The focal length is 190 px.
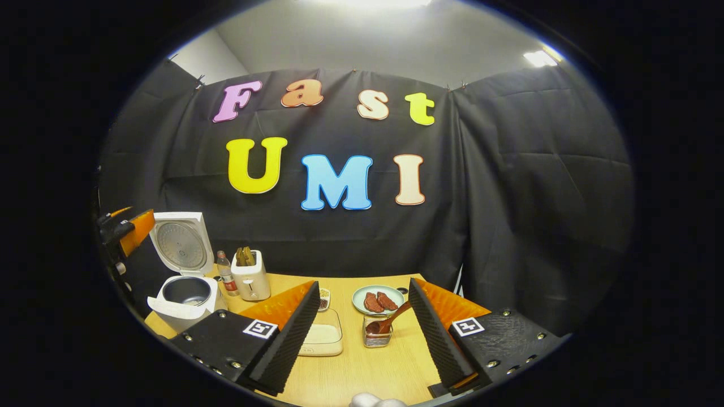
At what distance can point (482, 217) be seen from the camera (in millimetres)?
815

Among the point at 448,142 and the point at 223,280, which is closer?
the point at 223,280

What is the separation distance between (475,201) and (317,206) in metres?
0.829

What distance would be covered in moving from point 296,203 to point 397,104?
88.6 centimetres

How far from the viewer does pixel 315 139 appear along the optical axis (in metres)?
0.826

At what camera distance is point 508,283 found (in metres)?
0.595

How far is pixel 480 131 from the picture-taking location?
2.810 feet

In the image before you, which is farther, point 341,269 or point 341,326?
point 341,269

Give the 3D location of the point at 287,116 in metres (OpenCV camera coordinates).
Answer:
(-0.393, -0.527, 0.773)

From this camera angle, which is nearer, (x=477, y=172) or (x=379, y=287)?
(x=379, y=287)

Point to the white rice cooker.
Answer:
[184,294]

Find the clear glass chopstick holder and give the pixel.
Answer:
[378, 338]

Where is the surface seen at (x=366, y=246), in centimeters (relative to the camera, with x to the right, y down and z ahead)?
(1.6, 22.5, 90.7)

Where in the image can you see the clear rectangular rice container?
(322, 338)

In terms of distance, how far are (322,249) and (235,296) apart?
0.497 meters

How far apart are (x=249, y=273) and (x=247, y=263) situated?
0.204 ft

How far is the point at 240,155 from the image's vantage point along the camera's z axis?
70.9cm

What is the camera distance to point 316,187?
841 millimetres

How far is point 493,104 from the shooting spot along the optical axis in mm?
716

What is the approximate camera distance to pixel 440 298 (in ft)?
0.344
